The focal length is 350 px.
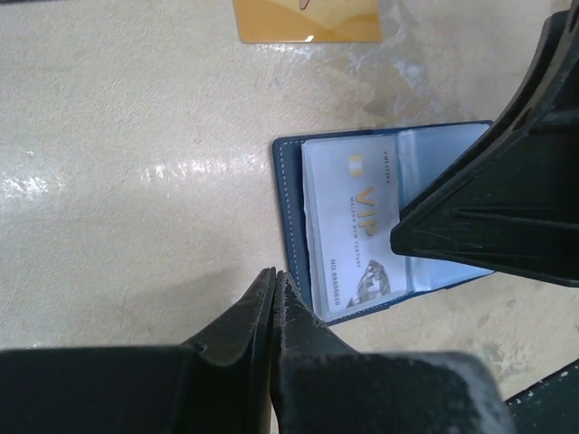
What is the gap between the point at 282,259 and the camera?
0.184 meters

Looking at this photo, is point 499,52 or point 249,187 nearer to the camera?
point 249,187

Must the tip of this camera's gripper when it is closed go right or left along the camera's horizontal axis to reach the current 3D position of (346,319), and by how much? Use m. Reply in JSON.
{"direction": "right", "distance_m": 0.037}

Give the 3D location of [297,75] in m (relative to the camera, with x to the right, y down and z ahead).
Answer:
(0.001, -0.075, 0.183)

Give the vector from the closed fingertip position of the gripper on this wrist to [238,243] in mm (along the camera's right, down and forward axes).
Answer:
(-20, -13, 26)

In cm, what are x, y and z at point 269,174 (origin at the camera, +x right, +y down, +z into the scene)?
(-1.3, -2.3, 18.0)

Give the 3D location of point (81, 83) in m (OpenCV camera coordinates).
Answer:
(-0.089, -0.057, 0.145)

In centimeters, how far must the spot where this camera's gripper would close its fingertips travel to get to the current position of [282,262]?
3.6

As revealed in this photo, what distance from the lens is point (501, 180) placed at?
0.140 meters

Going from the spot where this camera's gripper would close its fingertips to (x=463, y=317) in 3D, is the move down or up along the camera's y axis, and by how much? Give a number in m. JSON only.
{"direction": "down", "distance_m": 0.042}

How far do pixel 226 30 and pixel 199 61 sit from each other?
2.1 centimetres

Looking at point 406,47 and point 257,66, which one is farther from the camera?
point 406,47

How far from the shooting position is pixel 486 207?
14.7 centimetres

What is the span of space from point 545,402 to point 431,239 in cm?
22.1

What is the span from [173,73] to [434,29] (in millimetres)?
164

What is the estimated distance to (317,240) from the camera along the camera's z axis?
176 mm

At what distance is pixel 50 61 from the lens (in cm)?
14.1

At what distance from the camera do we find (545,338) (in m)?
0.277

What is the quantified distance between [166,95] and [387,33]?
0.434 feet

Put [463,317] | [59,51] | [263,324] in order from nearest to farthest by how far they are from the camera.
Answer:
[263,324] < [59,51] < [463,317]

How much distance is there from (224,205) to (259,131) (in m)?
0.041

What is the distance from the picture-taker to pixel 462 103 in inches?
9.08

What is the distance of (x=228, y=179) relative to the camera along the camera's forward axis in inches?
6.75

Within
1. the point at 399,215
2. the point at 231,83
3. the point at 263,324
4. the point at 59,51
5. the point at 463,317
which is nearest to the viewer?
the point at 263,324

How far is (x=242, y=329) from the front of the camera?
8.5cm

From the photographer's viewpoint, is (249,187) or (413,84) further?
(413,84)

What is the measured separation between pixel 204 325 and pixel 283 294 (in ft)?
0.244
